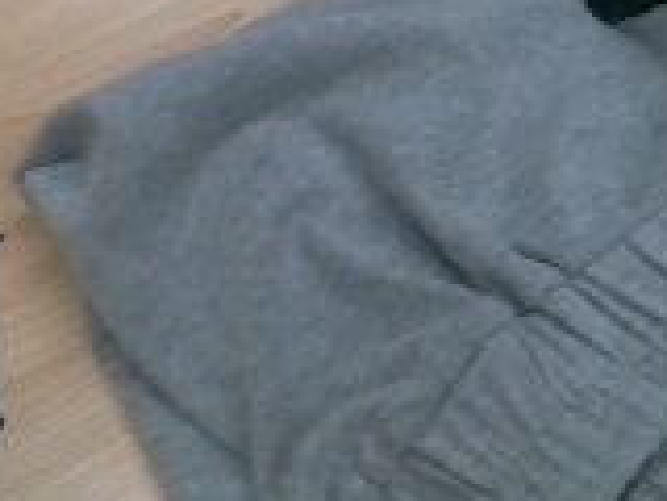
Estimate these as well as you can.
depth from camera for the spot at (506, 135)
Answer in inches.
9
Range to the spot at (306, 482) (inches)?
8
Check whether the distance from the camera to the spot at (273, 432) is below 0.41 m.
yes
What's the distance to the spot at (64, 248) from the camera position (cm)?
22
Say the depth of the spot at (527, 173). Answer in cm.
22
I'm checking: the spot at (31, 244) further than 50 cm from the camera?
no
